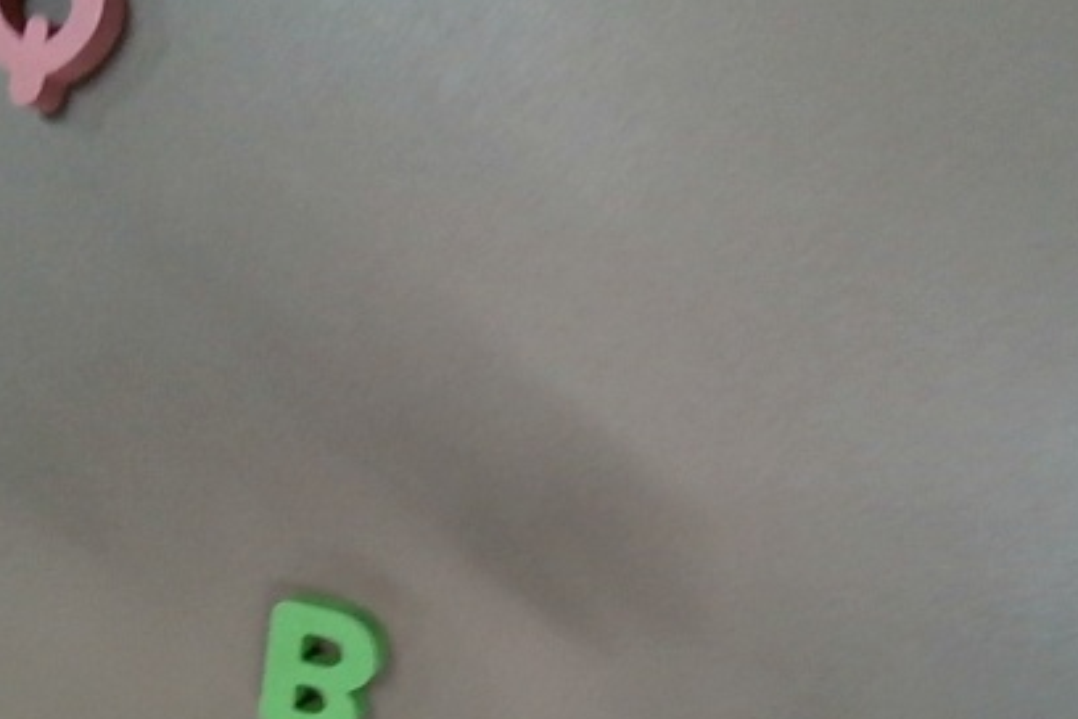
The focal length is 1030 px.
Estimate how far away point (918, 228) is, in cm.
19.7
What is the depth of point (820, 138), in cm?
19.8
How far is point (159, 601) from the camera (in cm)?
23.8
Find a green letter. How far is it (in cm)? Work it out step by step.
Location: (323, 641)
Edges: (264, 664), (374, 677)
Size in the image = √((374 − 264)² + (677 − 664)²) = 111 px
Physical size ≈ 2.5 cm
Distance = focal length × physical size ÷ size in the image = 1030 × 2.5 ÷ 111 = 23.2 cm
